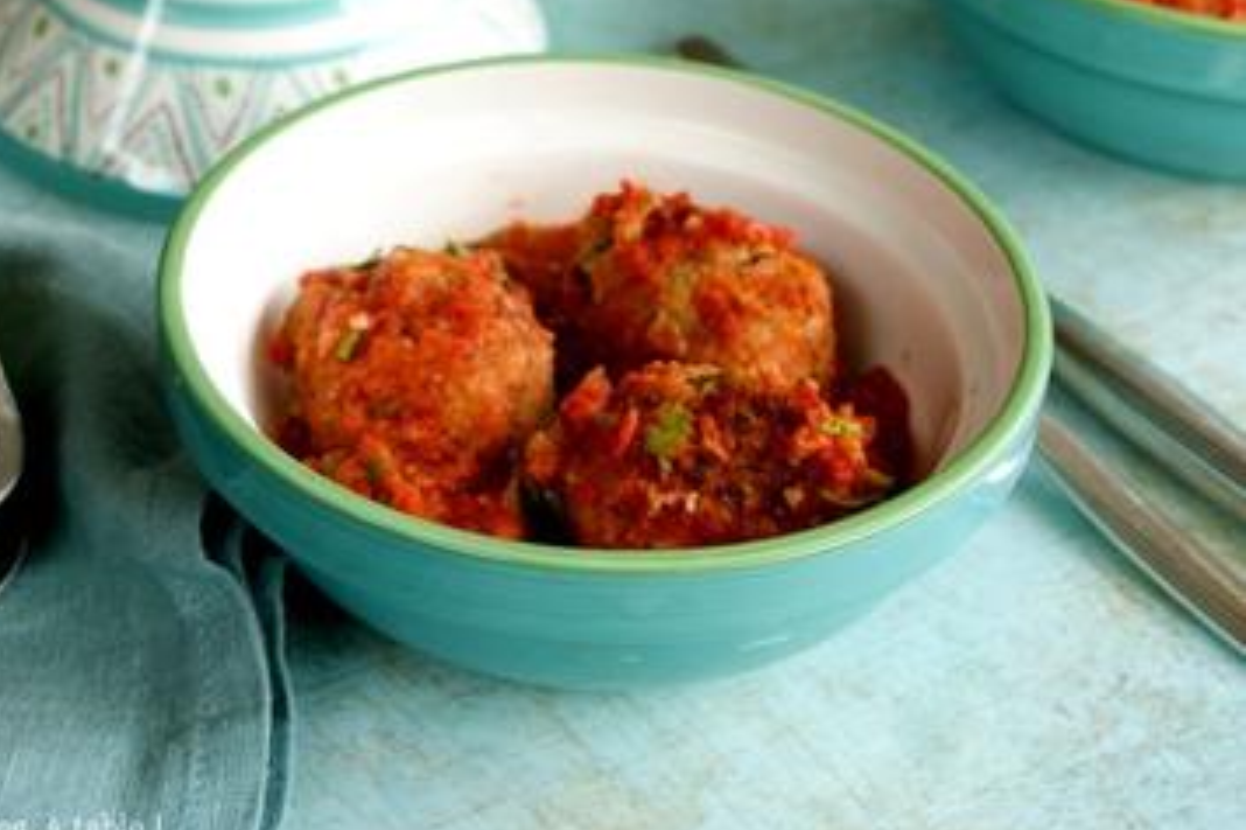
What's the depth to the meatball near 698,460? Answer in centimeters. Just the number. 52.0
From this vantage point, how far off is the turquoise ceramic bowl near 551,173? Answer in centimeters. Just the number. 60.0
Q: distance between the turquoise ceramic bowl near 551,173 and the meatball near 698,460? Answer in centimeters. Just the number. 9.4
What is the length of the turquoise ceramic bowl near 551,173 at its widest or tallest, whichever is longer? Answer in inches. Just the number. 5.7
